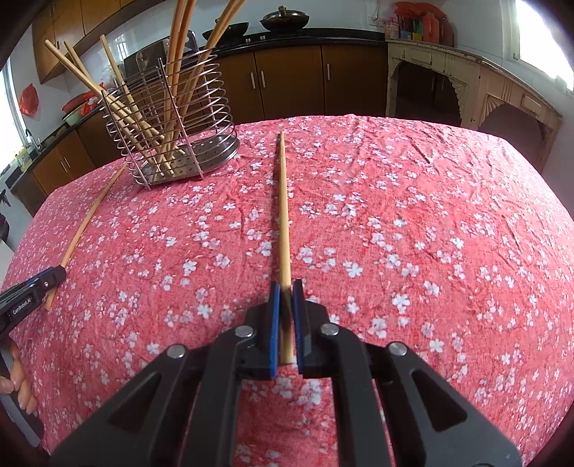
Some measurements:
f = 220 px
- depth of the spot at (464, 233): 5.5 in
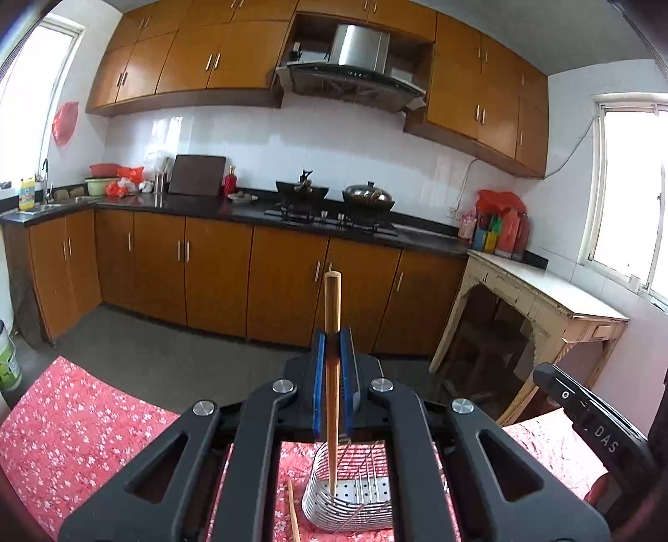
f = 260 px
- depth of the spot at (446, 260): 51.3 in
